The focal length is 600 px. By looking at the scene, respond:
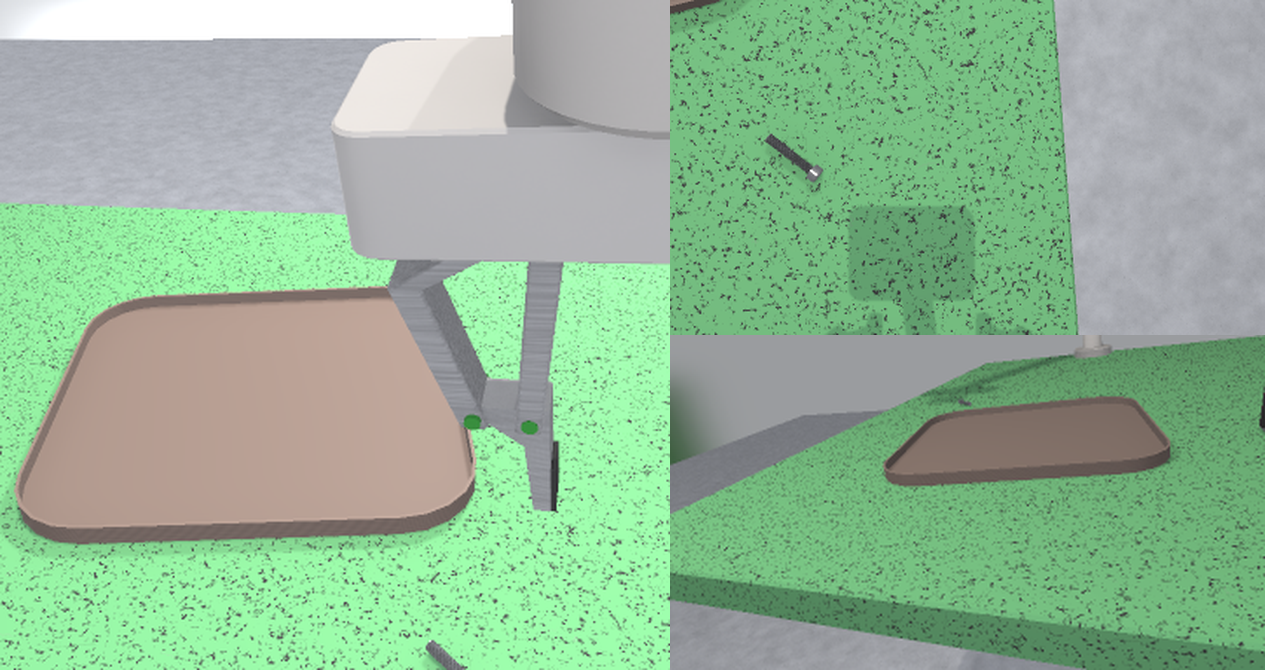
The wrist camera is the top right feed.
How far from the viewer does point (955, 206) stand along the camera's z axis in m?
0.338

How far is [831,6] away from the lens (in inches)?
12.86

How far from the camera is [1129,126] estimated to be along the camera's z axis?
4.280 ft

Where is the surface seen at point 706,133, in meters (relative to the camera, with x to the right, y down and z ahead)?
(-0.142, -0.019, 0.315)

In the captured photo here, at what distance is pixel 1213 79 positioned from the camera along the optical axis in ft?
4.383

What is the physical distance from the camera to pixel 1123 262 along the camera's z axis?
1.301m

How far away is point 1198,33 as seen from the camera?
1.331 m

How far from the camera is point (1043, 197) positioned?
0.346m

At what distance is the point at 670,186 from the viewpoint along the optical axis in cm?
31.1

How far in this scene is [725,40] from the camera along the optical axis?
31.7 centimetres

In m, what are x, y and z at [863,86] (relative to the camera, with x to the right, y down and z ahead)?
(-0.058, -0.045, 0.329)
